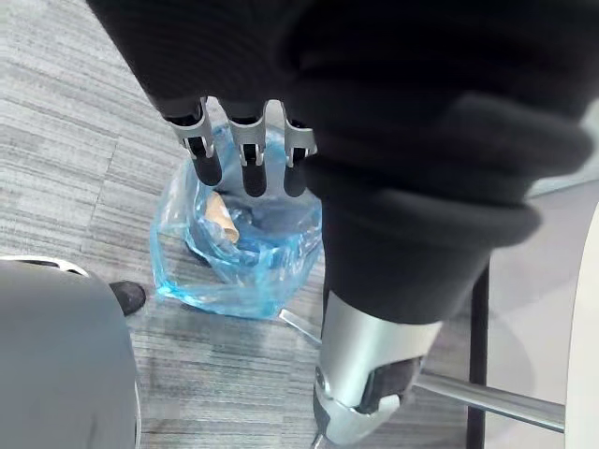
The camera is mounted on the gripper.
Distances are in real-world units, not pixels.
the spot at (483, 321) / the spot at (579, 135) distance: 104.3cm
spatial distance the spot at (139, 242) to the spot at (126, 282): 7.5cm
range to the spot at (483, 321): 90.6cm
